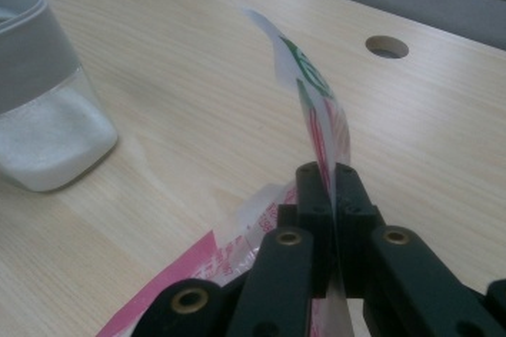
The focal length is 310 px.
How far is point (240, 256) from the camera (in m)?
0.183
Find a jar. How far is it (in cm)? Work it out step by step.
Pixel: (40, 116)
Edge pixels: (55, 19), (55, 189)
Apparent size = 189 - 19 = 170 px
Actual size ≈ 10.7 cm
Distance from the camera = focal length × actual size / apparent size = 310 × 10.7 / 170 = 19.5 cm
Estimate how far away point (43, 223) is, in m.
0.196
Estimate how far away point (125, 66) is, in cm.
30.5
